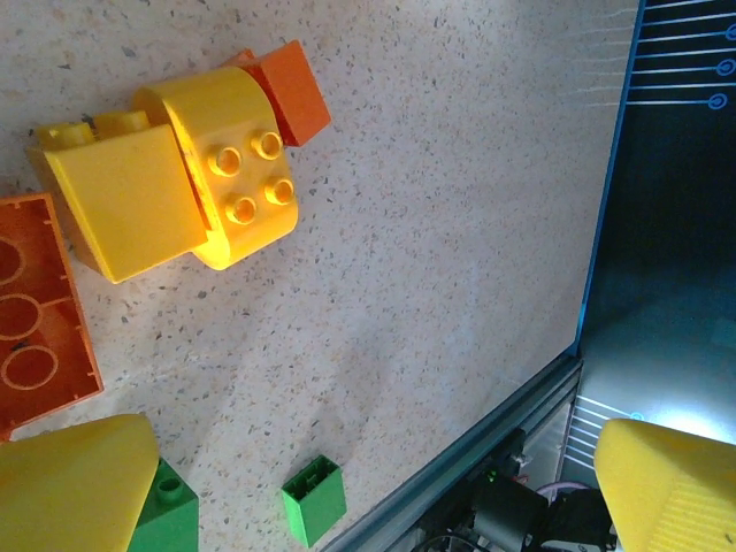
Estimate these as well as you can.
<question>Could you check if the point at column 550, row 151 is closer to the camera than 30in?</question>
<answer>yep</answer>
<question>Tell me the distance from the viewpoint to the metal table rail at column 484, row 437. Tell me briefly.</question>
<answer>Maybe 17.6in.</answer>
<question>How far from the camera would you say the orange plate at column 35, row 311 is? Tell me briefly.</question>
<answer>Somewhere near 4.8in.</answer>
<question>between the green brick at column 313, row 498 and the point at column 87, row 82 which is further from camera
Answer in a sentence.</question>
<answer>The green brick at column 313, row 498 is the farther one.</answer>
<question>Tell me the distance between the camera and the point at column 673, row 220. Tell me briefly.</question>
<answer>I'd estimate 22.2in.</answer>
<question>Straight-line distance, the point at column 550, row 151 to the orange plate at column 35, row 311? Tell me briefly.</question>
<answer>The distance is about 16.2in.</answer>
